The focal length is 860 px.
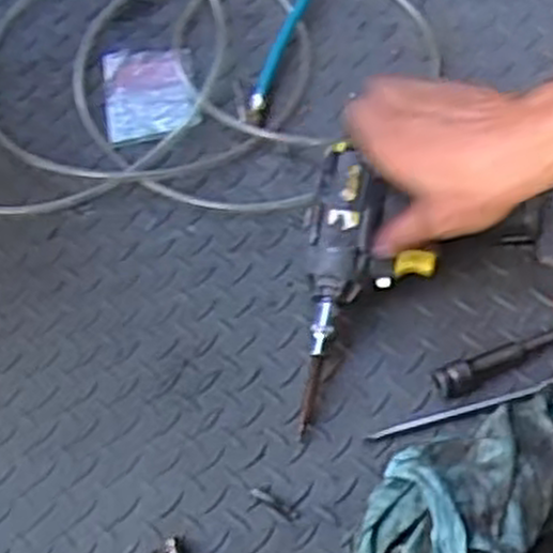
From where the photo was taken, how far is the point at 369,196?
2.055ft

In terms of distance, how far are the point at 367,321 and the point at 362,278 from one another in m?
0.053

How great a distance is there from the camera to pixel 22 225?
0.717 m

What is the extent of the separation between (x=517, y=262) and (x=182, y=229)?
0.271 meters

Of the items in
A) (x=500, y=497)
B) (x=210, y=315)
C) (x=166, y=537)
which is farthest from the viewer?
(x=210, y=315)

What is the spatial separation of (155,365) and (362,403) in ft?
0.521

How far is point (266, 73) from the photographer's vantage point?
786 millimetres

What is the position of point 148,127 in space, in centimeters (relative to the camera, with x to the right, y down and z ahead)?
(-11.4, -13.2, 76.4)

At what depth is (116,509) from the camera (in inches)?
23.42

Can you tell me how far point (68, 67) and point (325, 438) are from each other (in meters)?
0.434

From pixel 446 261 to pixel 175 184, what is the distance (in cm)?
23.3

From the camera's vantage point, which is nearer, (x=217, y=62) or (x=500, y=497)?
(x=500, y=497)

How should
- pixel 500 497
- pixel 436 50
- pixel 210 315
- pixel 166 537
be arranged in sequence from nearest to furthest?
pixel 500 497
pixel 166 537
pixel 210 315
pixel 436 50

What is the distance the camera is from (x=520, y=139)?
1.655 ft

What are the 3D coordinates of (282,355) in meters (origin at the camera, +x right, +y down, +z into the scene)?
(0.005, 0.061, 0.654)

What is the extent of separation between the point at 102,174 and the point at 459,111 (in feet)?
1.036

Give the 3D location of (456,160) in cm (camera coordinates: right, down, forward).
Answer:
(10.9, -7.0, 52.8)

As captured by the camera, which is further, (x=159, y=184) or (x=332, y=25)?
(x=332, y=25)

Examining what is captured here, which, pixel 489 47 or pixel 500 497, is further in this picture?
pixel 489 47

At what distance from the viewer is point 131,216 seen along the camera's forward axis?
724 mm

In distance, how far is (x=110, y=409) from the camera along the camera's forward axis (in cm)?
63.5

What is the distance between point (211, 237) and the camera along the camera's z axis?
711 mm

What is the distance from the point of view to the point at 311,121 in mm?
763
